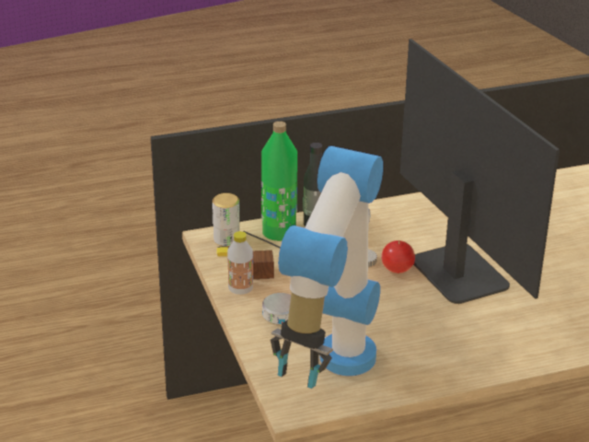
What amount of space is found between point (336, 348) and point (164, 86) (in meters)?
3.206

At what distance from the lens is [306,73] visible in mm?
5765

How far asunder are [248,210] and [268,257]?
586mm

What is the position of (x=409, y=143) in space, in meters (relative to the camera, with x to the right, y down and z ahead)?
(0.290, -0.195, 3.042)

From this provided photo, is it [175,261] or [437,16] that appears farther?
[437,16]

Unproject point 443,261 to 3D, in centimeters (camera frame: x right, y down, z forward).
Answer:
(36.7, 10.1, 299.2)

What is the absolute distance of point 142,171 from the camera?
4963mm

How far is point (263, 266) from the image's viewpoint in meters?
2.919

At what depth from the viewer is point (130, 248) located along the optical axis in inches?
176.64

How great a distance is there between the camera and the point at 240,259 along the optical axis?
2831mm

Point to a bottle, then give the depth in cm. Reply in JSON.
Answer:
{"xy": [279, 184], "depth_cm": 299.3}

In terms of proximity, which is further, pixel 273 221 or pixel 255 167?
pixel 255 167

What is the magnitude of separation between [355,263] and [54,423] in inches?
61.06

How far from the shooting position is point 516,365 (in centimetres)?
267.1

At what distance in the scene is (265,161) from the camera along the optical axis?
2.977m

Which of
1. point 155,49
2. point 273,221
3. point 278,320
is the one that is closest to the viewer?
point 278,320

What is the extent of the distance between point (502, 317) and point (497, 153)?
401 millimetres

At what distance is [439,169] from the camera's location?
9.626 ft
